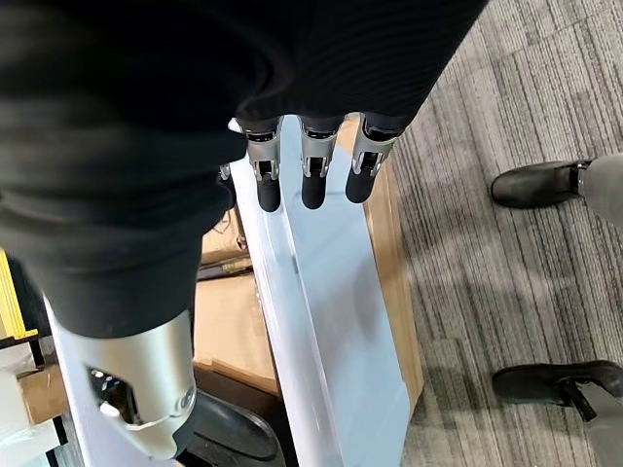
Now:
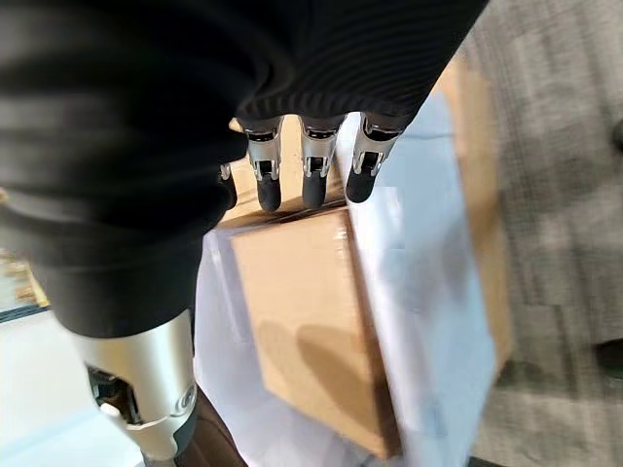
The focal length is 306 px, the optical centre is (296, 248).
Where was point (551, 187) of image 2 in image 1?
[444, 233]
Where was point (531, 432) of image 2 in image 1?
[446, 463]
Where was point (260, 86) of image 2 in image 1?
on the gripper
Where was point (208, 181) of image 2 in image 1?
on the gripper
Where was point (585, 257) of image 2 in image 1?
[476, 294]
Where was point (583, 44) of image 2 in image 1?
[462, 114]
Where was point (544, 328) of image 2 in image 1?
[449, 360]
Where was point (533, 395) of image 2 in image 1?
[446, 426]
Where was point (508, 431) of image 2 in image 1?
[427, 465]
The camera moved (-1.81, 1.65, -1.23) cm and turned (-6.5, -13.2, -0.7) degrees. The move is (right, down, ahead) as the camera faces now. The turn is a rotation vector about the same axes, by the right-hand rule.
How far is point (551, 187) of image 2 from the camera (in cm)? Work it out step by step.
In image 1: (444, 233)
Lens distortion: small
With the camera's turn undone = (444, 233) rotated by (6.5, 13.2, 0.7) degrees = (547, 195)
Parallax in y = 195 - 187 = 8 px, too small to triangulate
Depth by eye ≈ 51.7 cm
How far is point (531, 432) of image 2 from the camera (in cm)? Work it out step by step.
In image 1: (446, 463)
Lens distortion: small
With the camera's turn undone = (446, 463) rotated by (6.5, 13.2, 0.7) degrees = (527, 444)
Parallax in y = 444 - 432 = 12 px
Pixels from centre = 444 - 248 = 196 px
Depth = (focal length · move down - pixels from centre · move ahead) / parallax = (306 · 1.65 - 196 · (-1.23)) / 12 = (504.9 - (-241.08)) / 12 = 745.98 / 12 = 62.2 cm
